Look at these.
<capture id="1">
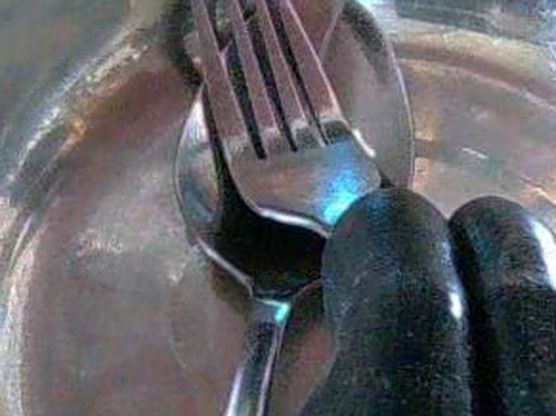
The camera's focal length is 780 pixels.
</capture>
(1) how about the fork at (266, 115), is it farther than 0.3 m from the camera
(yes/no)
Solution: no
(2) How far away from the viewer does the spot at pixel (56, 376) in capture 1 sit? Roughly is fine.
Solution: Close to 0.13 m.
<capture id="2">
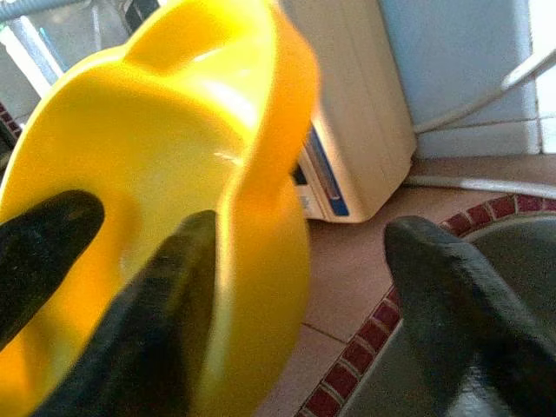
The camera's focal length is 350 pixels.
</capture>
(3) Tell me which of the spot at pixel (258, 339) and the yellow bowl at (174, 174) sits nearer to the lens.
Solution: The closer one is the spot at pixel (258, 339).
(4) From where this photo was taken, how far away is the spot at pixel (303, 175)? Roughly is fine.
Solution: That's 0.32 m.
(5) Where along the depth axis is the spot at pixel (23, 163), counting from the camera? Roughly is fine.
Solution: Close to 0.11 m.
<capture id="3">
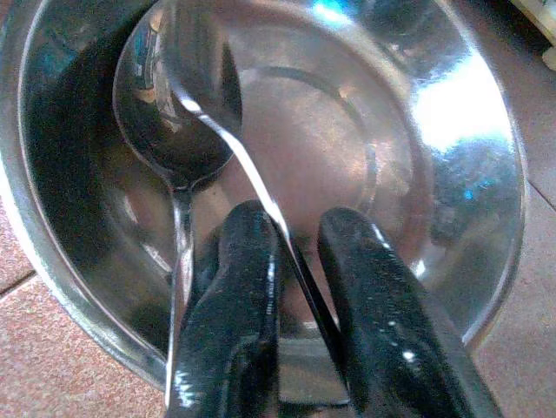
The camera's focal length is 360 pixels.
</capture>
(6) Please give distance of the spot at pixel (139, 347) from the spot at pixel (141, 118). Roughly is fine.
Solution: About 0.06 m, straight-line.
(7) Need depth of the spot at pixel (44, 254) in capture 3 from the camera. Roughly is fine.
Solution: Around 0.08 m.
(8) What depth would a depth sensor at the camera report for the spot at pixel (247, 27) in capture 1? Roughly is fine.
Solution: Somewhere near 0.14 m.
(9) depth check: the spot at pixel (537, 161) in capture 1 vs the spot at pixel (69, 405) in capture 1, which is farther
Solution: My answer is the spot at pixel (537, 161) in capture 1.
